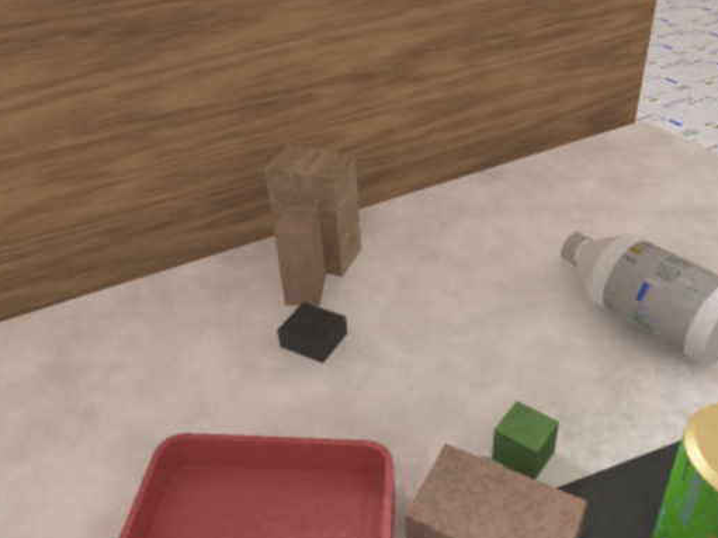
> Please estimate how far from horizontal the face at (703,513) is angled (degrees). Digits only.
90
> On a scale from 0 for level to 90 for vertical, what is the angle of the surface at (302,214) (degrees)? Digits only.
0
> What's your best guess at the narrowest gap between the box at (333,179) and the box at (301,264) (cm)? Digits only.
0.4
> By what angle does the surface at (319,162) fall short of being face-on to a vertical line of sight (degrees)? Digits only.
0
